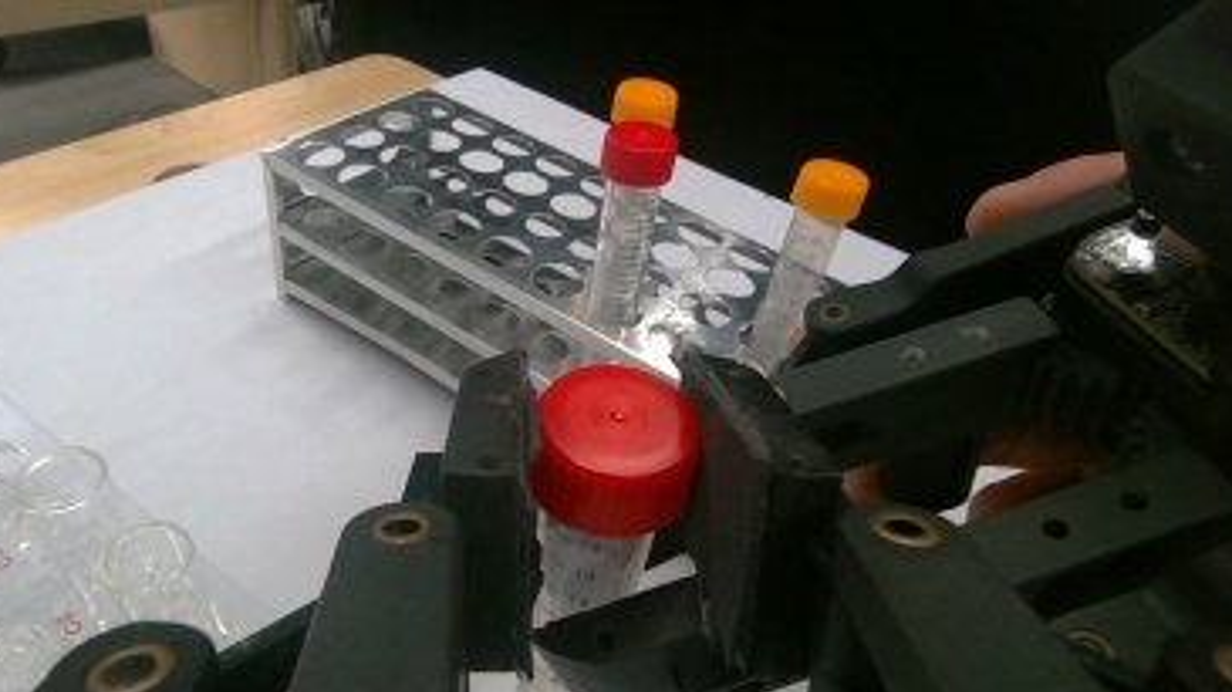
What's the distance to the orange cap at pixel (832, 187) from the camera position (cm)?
22.2cm from the camera.

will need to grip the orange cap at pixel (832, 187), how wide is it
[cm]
Just about 2.2cm.

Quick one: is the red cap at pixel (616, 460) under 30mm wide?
Yes.

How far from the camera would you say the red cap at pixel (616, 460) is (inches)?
I'd say 3.3in.

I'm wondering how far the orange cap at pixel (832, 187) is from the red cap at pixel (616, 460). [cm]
~17.6cm

